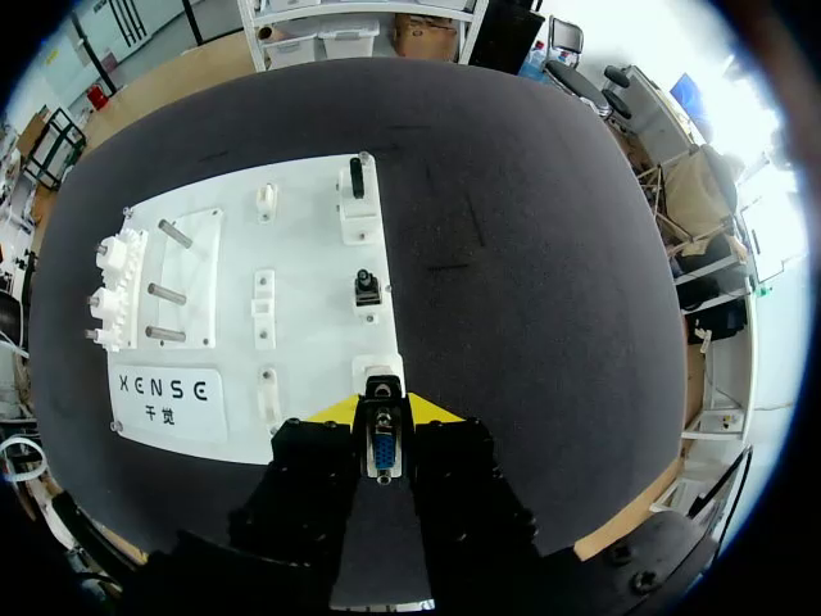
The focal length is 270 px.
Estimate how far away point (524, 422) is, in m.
0.194
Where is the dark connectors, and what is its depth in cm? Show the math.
Location: (366, 289)
Edges: (366, 269), (368, 304)
Size in pixels = sqrt((368 - 366)**2 + (304 - 269)**2) = 35 px
True size ~ 2.2 cm
Depth = focal length * true size / size in pixels = 270 * 2.2 / 35 = 17.0 cm
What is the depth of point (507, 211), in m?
0.234
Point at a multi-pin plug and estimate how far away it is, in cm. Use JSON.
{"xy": [382, 454], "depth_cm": 9.7}
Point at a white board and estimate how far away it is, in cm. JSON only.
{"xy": [309, 257], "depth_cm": 19.6}
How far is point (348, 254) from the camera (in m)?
0.199
